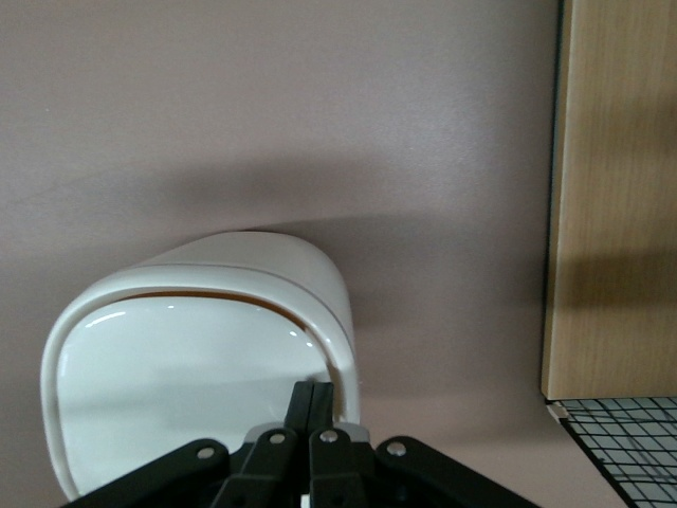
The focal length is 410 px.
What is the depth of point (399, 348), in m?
0.30
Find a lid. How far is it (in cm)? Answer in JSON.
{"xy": [161, 373], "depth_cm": 16.0}
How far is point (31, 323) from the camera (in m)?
0.31
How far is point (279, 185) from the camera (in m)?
0.28
